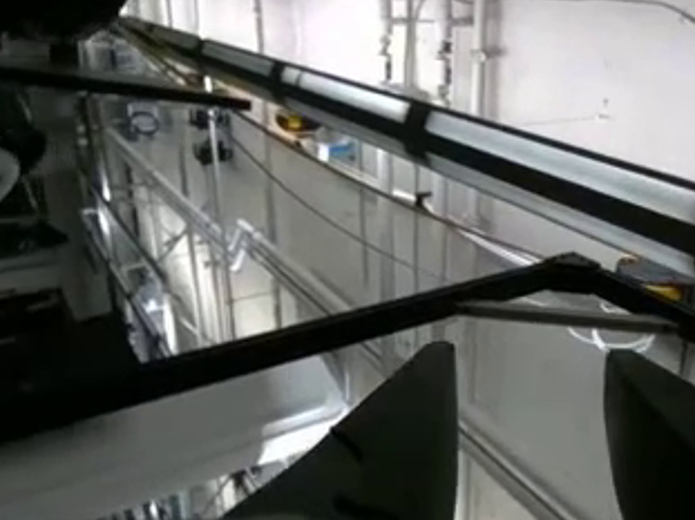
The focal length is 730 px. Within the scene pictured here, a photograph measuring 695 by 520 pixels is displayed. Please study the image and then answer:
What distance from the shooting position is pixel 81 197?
5.396 meters

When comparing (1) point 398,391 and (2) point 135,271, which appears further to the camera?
(2) point 135,271

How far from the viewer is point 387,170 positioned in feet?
11.624

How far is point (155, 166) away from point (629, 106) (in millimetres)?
4273

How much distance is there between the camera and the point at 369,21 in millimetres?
3752

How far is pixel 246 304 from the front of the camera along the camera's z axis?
210.34 inches

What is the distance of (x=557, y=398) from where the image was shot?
126.78 inches

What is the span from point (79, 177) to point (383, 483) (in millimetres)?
5669

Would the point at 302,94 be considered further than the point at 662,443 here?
Yes

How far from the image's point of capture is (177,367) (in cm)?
87.6

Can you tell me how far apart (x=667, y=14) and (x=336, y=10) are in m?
2.134

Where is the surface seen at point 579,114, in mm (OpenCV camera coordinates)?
(910, -571, 2729)

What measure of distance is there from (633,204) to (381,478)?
1622 millimetres

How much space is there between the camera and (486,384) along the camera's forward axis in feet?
12.139

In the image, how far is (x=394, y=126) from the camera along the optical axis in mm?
2482

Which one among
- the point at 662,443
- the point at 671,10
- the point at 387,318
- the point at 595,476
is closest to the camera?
the point at 662,443

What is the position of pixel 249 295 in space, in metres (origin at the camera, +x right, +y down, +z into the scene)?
(-0.664, 0.251, 5.296)

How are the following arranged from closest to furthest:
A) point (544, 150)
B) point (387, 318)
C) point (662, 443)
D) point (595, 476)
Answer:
point (662, 443)
point (387, 318)
point (544, 150)
point (595, 476)

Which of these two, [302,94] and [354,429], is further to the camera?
[302,94]

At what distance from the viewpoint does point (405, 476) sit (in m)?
0.068

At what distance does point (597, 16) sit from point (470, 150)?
0.963m

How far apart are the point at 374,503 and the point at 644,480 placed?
0.130 ft

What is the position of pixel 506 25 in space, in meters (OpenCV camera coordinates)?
(0.688, -1.018, 3.058)
